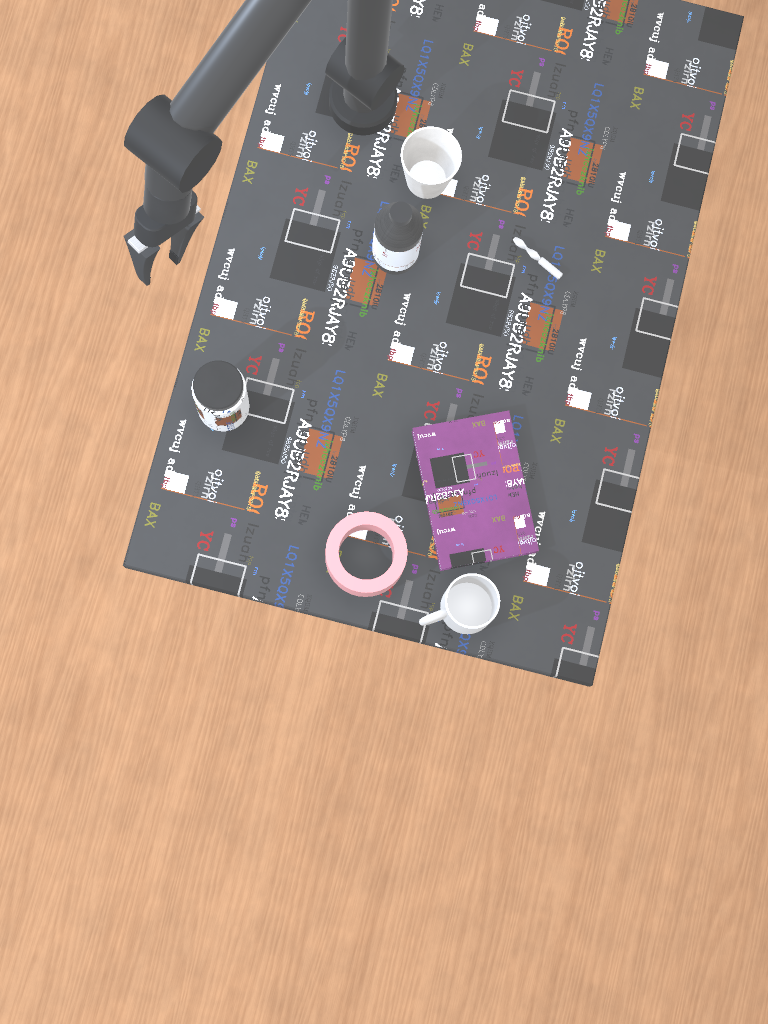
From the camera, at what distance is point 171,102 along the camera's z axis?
5.721 ft

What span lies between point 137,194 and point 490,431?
1228 millimetres

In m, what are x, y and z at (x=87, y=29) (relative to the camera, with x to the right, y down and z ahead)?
(-0.600, -0.977, 3.147)

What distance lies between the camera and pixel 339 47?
6.998 feet

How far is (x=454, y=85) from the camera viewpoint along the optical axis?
2288 mm

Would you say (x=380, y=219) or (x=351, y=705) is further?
(x=351, y=705)

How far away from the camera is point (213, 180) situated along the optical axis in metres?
3.103

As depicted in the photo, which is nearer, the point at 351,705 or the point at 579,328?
the point at 579,328

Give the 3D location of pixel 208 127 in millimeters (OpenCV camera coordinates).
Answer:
(-196, -430, 1740)

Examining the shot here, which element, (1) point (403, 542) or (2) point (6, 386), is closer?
(1) point (403, 542)

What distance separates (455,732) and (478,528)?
873mm

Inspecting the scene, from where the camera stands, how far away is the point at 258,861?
9.448ft

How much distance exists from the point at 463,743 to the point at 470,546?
2.865 feet

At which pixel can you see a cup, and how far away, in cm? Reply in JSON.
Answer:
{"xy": [430, 161], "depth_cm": 226.2}

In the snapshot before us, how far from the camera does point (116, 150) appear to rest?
10.189 feet

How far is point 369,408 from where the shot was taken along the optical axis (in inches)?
86.57

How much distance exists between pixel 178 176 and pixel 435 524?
2.124ft

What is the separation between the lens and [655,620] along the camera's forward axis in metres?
2.988
